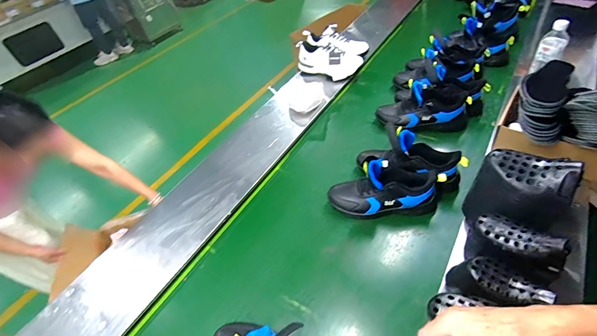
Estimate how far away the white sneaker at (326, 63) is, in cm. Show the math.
Edge pixels: (297, 44), (363, 62)
Physical size across the line of sight: about 30.1 cm
Size in pixels = sqrt((363 - 297)^2 + (62 - 44)^2) = 68 px
Focal length: about 310 px
Distance = focal length * physical size / size in pixels = 310 * 30.1 / 68 = 137.2 cm
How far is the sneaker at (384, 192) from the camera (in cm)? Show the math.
Edge pixels: (327, 193), (437, 186)
Physical size across the line of sight: about 29.6 cm
Size in pixels = sqrt((437 - 327)^2 + (193 - 186)^2) = 110 px
Distance = focal length * physical size / size in pixels = 310 * 29.6 / 110 = 83.4 cm
